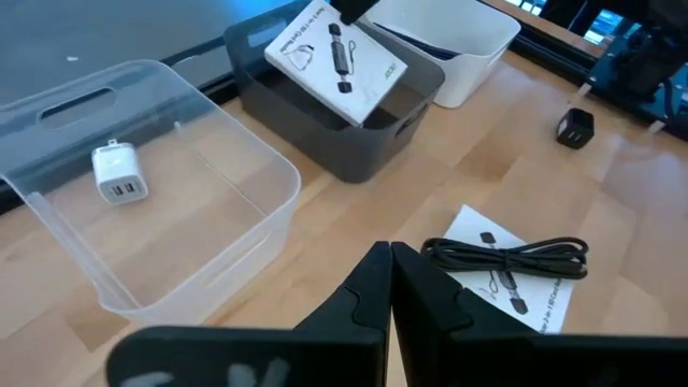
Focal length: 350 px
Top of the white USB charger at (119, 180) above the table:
4 cm.
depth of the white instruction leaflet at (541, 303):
29 cm.
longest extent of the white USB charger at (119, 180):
5 cm.
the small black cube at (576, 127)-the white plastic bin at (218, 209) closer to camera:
The white plastic bin.
